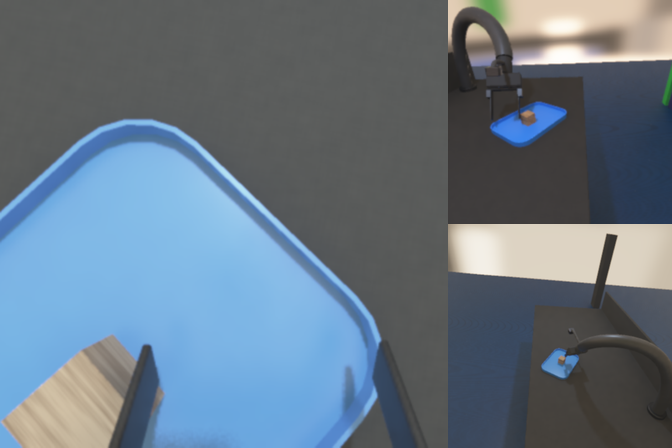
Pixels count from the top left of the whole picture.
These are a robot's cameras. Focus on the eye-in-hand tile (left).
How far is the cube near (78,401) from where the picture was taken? 0.147 m
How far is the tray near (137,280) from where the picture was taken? 0.188 m
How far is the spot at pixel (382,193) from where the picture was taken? 0.191 m
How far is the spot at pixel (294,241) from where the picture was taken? 0.174 m
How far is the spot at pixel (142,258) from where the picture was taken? 0.189 m
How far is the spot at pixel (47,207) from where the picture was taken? 0.194 m
